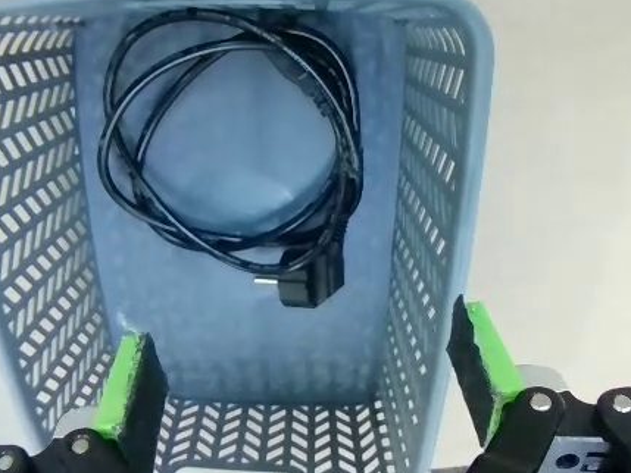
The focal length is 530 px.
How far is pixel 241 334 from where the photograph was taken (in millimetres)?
377

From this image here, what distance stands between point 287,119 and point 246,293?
0.407 ft

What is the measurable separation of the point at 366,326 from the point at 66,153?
0.232 metres

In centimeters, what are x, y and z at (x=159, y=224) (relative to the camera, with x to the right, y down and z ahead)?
(-9.8, -0.7, 32.7)

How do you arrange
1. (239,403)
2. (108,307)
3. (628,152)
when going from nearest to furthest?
(628,152) < (108,307) < (239,403)

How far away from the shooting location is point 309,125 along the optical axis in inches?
12.32

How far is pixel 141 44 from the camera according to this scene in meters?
0.290

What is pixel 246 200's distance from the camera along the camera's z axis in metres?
0.333

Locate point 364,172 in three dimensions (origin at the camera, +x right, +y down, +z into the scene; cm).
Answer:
(3.0, -3.9, 32.2)

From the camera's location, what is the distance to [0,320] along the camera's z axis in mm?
234

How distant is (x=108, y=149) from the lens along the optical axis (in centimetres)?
30.1

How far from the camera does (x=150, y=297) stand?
36.4 cm

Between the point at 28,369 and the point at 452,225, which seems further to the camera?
the point at 28,369

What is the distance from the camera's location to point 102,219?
0.338 metres

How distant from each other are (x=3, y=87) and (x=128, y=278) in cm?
17.0

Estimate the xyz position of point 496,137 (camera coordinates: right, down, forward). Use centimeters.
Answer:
(11.3, -6.1, 31.7)

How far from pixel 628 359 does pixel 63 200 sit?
0.451m

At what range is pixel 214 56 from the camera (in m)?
0.291

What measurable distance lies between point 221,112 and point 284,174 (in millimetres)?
54

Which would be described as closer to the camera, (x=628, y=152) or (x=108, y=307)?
(x=628, y=152)

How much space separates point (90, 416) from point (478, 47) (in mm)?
165

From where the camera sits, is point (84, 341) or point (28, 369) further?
point (84, 341)

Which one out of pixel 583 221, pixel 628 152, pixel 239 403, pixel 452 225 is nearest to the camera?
pixel 452 225
